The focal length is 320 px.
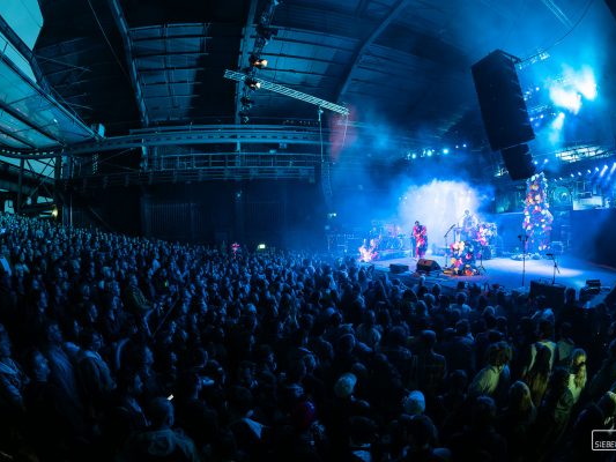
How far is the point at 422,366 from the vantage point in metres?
3.47

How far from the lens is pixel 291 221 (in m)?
19.7

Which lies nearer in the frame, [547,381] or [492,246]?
[547,381]

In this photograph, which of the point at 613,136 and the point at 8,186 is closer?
the point at 613,136

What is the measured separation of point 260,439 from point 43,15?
1628 centimetres

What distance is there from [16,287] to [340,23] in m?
13.6

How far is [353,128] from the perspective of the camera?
19137 millimetres

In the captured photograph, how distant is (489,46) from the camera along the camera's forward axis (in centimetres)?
1397

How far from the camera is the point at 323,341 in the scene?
3.64 meters

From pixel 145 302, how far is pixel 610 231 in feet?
49.1

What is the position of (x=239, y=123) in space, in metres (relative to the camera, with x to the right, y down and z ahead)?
(-3.87, -6.14, 18.37)

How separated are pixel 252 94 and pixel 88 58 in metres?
7.21

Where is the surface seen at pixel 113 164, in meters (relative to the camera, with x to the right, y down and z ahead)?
(-11.90, -4.08, 19.88)

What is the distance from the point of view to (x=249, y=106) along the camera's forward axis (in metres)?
14.9

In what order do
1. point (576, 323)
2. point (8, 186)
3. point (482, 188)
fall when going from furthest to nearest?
point (8, 186), point (482, 188), point (576, 323)

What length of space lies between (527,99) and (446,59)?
4.14 metres

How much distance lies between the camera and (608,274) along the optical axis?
974 cm

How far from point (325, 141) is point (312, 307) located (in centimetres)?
1567

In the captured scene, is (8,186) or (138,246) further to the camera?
(8,186)

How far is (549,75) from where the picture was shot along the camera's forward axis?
13.3 meters

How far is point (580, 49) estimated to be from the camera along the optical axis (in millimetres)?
10614

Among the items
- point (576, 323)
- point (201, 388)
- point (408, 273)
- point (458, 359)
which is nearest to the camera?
point (201, 388)

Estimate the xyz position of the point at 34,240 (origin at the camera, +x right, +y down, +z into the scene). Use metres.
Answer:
(-8.70, 0.31, 10.32)
